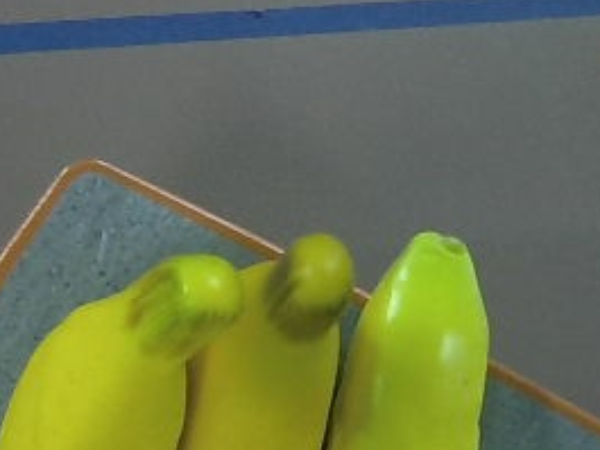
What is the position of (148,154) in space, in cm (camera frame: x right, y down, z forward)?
(-4.7, -2.2, 33.7)

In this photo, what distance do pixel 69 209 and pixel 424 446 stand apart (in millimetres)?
103

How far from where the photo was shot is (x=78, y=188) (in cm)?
26.1

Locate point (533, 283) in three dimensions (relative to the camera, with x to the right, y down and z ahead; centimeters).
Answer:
(7.7, 1.9, 34.3)

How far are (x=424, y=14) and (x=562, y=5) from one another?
2.05 inches

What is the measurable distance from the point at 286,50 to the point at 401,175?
0.057m

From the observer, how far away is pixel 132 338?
0.214 meters

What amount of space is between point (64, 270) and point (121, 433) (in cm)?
5.6

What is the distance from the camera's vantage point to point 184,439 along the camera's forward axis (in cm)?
22.7

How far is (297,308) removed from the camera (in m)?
0.217

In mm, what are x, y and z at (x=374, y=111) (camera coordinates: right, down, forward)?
(25, -38, 352)

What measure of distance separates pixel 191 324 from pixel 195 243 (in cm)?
6.7

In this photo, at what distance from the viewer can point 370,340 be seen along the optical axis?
0.240 meters

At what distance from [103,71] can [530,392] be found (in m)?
0.170

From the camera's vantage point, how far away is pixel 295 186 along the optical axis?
1.118ft

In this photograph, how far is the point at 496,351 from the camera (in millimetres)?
334

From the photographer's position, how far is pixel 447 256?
0.794 ft

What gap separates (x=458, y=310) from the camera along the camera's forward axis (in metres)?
0.239
